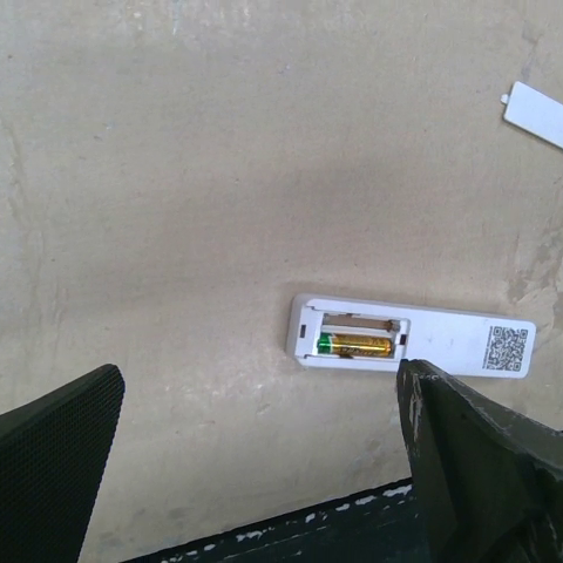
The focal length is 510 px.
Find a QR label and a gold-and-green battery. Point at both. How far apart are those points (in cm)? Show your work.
QR label: pixel (507, 339), depth ≈ 29.2 cm
Gold-and-green battery: pixel (341, 345), depth ≈ 26.0 cm
Gap across the image ≈ 9.9 cm
Depth gap = 29.2 - 26.0 = 3.2 cm
Straight-line distance = sqrt(gap across the image^2 + depth gap^2) = sqrt(9.9^2 + 3.2^2) = 10.4 cm
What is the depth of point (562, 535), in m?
0.073
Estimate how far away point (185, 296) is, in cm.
25.0
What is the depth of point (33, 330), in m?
0.229
